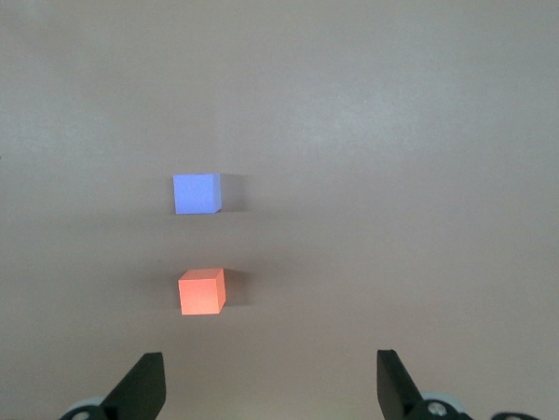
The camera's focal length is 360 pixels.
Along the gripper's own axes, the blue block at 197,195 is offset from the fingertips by 135 millimeters to the left, 60 millimeters up and 402 millimeters forward.
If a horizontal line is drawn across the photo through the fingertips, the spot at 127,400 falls below it.
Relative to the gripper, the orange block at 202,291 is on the left.
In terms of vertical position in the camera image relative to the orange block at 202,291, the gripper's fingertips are further down.
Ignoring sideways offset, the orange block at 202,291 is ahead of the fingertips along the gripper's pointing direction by 412 millimeters.
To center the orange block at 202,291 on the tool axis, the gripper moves 135 millimeters to the left and 95 millimeters down.
